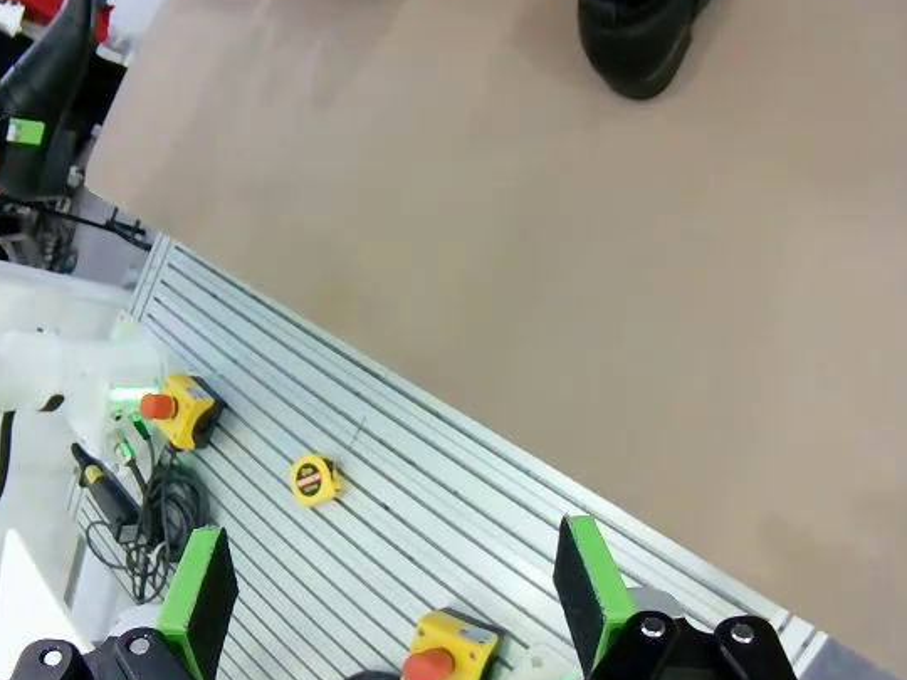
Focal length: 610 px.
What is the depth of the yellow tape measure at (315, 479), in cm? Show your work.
Actual size: about 6.0 cm
Endpoints: (304, 455), (325, 501)
Apparent size = sqrt((325 - 304)^2 + (501 - 455)^2) = 51 px
Depth = focal length * actual size / apparent size = 610 * 6.0 / 51 = 71.8 cm
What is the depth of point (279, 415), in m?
0.766
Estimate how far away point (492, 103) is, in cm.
48.3
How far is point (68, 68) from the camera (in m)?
0.502
